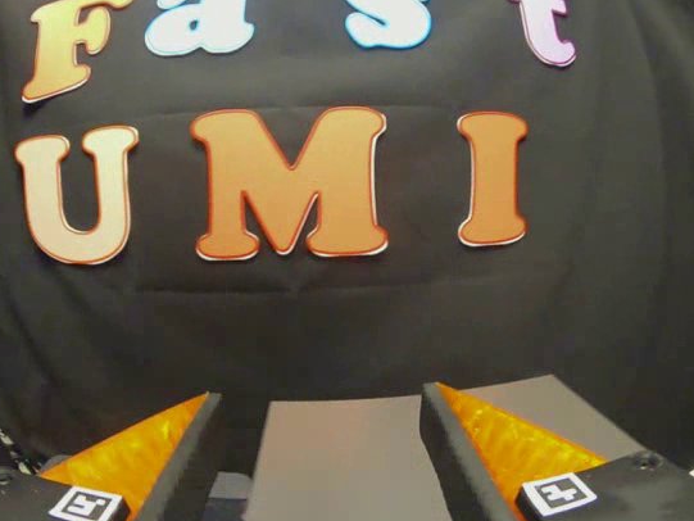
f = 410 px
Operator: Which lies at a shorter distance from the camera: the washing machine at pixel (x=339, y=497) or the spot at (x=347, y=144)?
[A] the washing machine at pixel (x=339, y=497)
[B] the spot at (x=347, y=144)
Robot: [A] the washing machine at pixel (x=339, y=497)
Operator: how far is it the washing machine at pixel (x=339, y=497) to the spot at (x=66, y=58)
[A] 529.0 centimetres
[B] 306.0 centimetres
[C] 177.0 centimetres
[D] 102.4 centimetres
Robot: [D] 102.4 centimetres
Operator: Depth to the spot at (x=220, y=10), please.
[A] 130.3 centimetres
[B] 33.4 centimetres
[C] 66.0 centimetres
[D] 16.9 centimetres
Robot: [C] 66.0 centimetres
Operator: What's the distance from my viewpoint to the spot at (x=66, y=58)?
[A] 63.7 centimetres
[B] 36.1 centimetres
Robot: [A] 63.7 centimetres
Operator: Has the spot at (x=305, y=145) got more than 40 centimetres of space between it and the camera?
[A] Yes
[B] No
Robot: [A] Yes
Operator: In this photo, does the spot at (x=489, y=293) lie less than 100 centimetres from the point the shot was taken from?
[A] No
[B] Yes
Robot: [B] Yes
